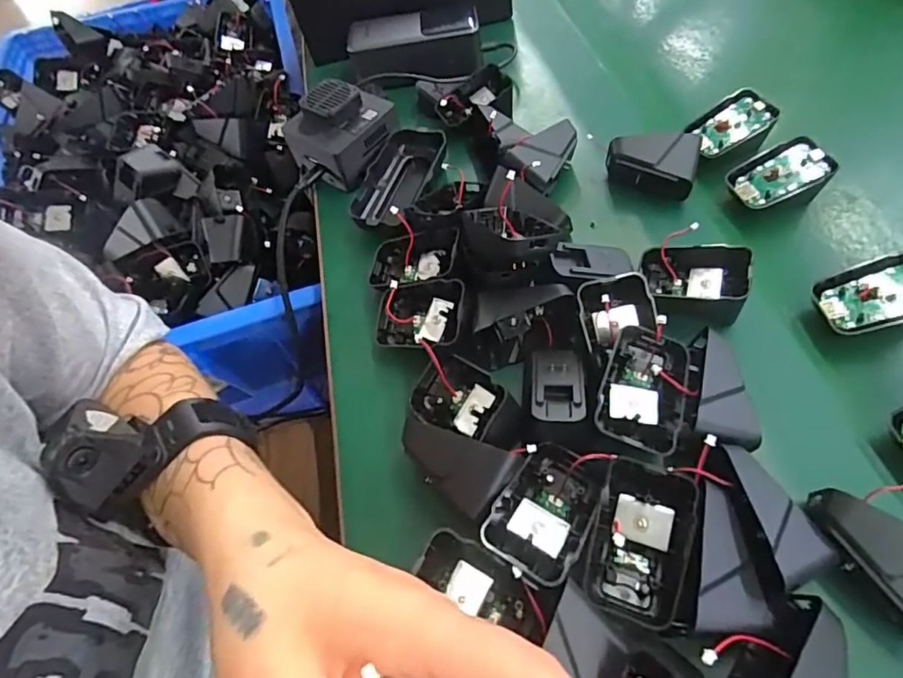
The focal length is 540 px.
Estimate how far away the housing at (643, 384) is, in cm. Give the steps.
Endpoints: (664, 338), (628, 445)
Physical size ≈ 6.4 cm
Size in pixels = √((664 - 628)² + (445 - 338)²) = 113 px
Depth = focal length × physical size / size in pixels = 540 × 6.4 / 113 = 30.6 cm
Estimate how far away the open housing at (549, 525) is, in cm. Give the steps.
Endpoints: (575, 457), (515, 569)
Physical size ≈ 6.6 cm
Size in pixels = √((575 - 515)² + (569 - 457)²) = 127 px
Depth = focal length × physical size / size in pixels = 540 × 6.6 / 127 = 28.1 cm
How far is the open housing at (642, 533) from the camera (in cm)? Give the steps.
Endpoints: (642, 463), (642, 624)
Physical size ≈ 7.9 cm
Size in pixels = 624 - 463 = 161 px
Depth = focal length × physical size / size in pixels = 540 × 7.9 / 161 = 26.5 cm
